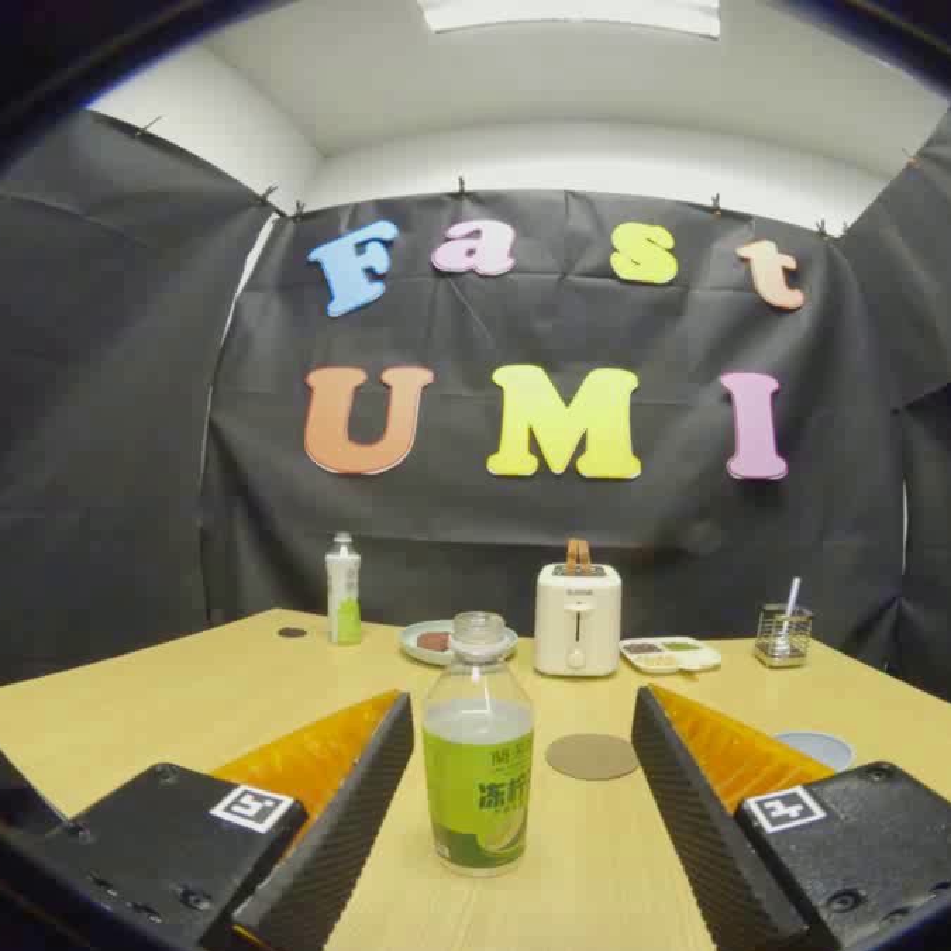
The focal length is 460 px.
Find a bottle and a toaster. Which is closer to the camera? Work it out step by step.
Bottle: at (478, 748), depth ≈ 17.8 cm
Toaster: at (576, 619), depth ≈ 60.5 cm
Depths: 17.8 < 60.5
Closer to the camera: bottle
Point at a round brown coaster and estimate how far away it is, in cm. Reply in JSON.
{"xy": [591, 757], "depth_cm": 36.4}
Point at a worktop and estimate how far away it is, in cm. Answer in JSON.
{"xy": [181, 705], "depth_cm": 34.3}
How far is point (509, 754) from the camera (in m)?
0.18
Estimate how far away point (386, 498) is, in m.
0.93
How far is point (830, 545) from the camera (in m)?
0.92
